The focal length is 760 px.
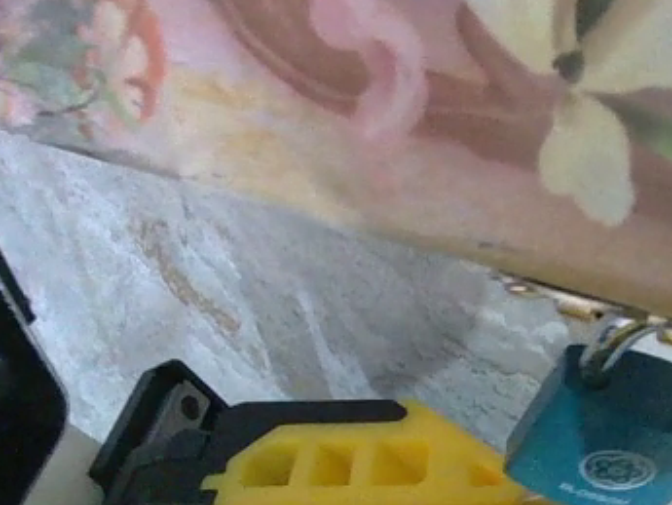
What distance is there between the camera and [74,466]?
0.536 ft

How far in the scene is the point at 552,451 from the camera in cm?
9.8

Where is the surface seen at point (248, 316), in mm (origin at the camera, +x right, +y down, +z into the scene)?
(-27, 20, 240)

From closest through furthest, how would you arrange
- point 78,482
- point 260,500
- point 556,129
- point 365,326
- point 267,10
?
point 556,129
point 267,10
point 260,500
point 78,482
point 365,326

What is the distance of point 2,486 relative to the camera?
127 mm

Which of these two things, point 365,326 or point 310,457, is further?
point 365,326

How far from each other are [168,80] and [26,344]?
0.217 ft

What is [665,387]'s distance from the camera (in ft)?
0.31

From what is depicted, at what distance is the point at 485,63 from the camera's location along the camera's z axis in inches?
2.35

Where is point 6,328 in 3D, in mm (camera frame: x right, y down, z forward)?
(-54, 13, 131)

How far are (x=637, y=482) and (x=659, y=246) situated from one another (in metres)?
0.06

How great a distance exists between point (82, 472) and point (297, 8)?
0.407 feet

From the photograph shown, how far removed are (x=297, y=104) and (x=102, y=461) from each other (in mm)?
118

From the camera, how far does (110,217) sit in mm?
300

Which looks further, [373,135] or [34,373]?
[34,373]

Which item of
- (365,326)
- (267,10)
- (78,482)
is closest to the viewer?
(267,10)

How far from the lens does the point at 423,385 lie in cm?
18.7

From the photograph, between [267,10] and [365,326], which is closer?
[267,10]

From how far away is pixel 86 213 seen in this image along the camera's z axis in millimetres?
315

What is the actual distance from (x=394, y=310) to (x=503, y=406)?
0.04m

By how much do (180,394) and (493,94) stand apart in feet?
0.46

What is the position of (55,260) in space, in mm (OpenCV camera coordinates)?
(-119, 4, 344)

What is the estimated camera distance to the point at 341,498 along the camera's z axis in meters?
0.13
